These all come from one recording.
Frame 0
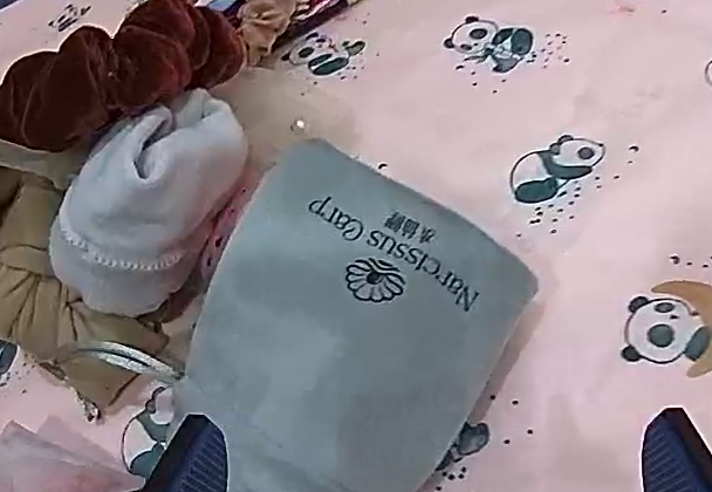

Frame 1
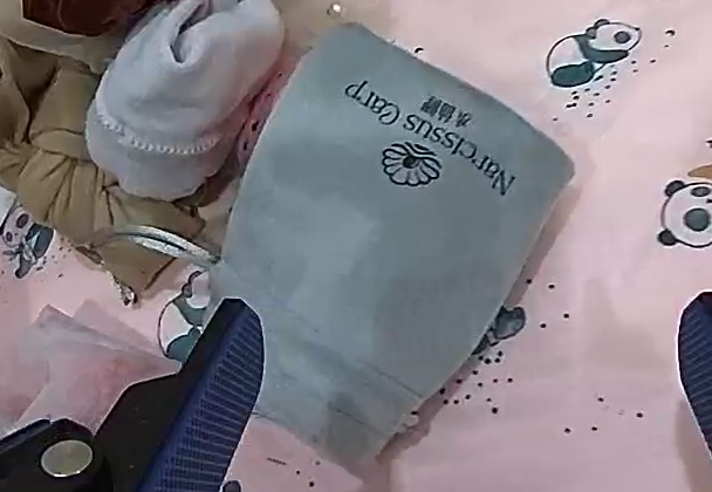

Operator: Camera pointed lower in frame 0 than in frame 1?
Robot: No
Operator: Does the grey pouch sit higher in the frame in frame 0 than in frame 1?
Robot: No
